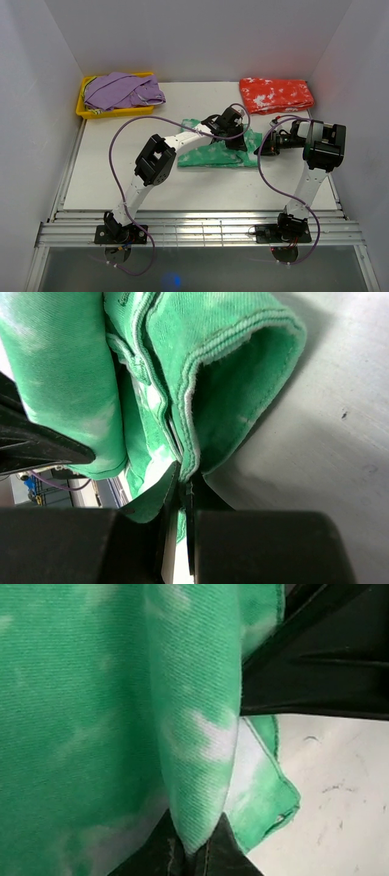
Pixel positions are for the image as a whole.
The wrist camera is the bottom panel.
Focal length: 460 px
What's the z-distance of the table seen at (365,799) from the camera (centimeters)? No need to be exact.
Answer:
~31 centimeters
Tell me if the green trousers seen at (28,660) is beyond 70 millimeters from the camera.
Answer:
Yep
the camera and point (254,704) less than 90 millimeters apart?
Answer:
Nope
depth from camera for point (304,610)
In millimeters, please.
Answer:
~172 millimeters
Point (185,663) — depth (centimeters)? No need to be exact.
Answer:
~11 centimeters
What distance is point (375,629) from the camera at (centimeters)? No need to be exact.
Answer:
~17 centimeters
